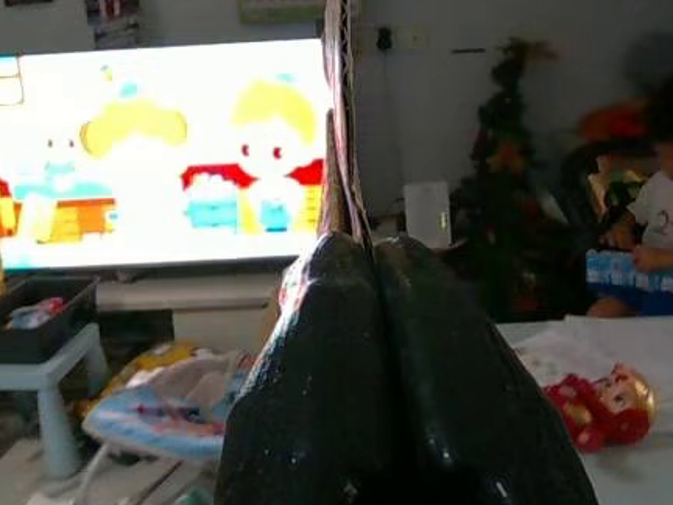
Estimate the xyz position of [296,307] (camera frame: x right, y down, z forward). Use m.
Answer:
(-0.005, 0.006, 0.073)

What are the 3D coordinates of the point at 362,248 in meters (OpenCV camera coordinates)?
(0.004, -0.001, 0.092)

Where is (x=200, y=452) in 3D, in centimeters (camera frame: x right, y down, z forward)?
(-22.3, 32.2, 103.9)

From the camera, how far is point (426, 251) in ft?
0.29

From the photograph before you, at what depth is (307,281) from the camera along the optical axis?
3.10 inches

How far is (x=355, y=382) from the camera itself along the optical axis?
0.210 feet

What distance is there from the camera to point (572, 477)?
6.5 centimetres

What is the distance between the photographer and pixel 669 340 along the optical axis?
1.08 metres

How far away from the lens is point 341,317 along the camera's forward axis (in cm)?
7.1

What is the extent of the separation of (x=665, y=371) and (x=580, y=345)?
131 mm

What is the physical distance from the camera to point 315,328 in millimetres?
69

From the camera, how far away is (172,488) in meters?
1.43

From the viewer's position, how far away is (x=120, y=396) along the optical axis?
1220mm
